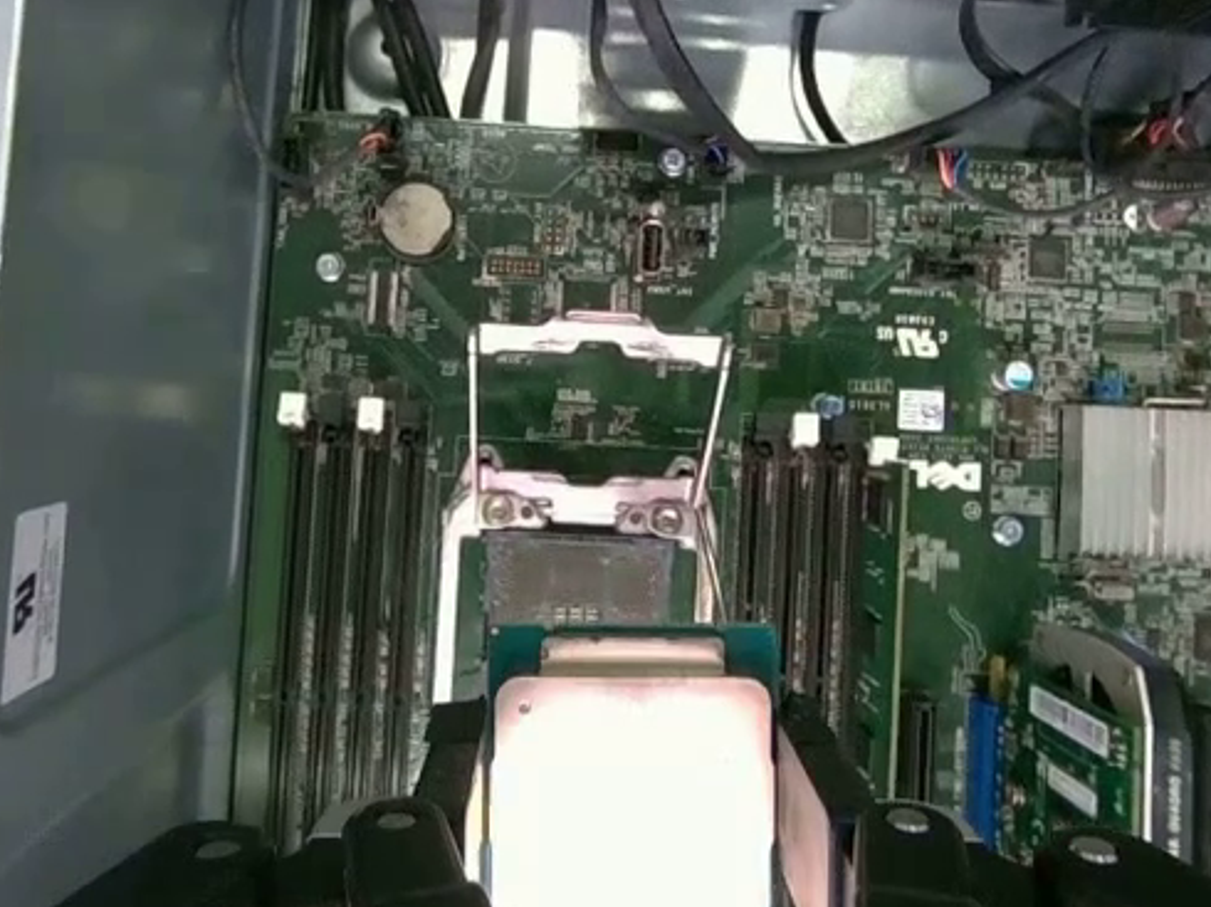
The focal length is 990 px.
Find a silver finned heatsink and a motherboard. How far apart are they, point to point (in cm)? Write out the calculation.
Silver finned heatsink: at (1147, 473), depth ≈ 26.7 cm
Motherboard: at (591, 379), depth ≈ 27.5 cm
Offset in the image plane ≈ 15.5 cm
Depth offset = 27.5 - 26.7 = 0.8 cm
Distance = √(offset in the image plane² + depth offset²) = √(15.5² + 0.8²) = 15.5 cm
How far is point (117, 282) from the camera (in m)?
0.18
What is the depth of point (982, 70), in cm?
27.3
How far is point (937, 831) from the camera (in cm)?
10.5
